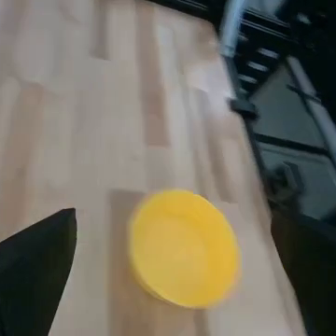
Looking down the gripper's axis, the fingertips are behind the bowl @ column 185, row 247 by 0.195m.
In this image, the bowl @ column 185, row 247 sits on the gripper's right.
